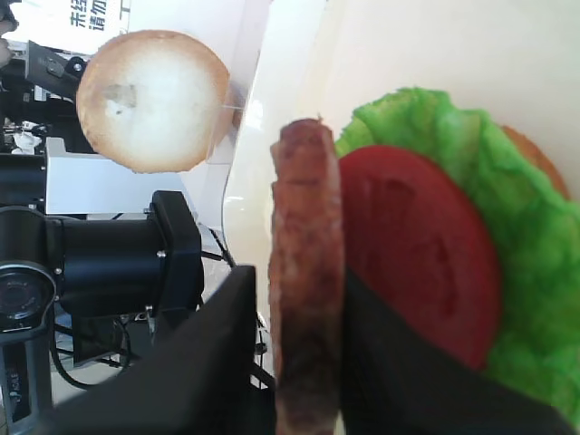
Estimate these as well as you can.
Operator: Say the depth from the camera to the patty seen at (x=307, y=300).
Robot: 99 mm.
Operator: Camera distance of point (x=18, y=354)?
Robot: 432 mm.
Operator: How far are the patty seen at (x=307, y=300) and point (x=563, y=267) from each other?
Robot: 59 mm.
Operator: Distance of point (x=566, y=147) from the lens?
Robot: 122 mm.
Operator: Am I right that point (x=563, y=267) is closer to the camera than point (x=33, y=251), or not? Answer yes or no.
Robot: Yes.
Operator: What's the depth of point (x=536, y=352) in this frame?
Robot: 107 mm.
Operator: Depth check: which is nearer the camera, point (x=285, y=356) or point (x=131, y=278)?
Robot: Point (x=285, y=356).
